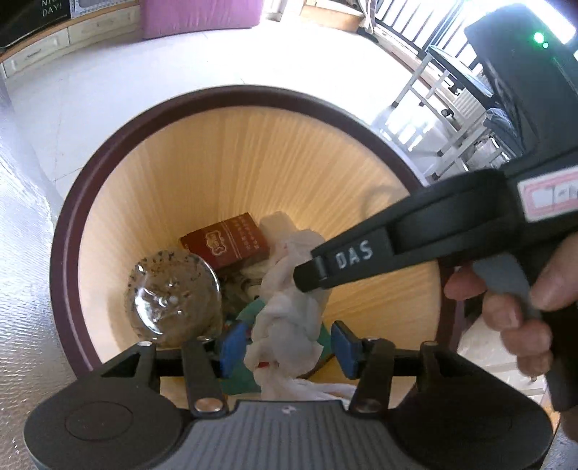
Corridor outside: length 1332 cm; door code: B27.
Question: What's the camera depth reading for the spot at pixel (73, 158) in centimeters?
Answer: 58.6 centimetres

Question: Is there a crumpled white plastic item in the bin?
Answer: Yes, there is.

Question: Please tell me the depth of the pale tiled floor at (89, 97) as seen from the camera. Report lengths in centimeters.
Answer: 68.7 centimetres

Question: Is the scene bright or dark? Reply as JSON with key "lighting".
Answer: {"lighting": "bright"}

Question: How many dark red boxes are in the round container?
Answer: One

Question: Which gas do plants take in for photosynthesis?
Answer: Carbon dioxide

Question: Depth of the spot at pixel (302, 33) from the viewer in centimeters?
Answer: 134.2 centimetres

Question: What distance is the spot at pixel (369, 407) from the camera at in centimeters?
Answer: 6.0 centimetres

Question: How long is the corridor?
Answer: The corridor is 1332 cm long.

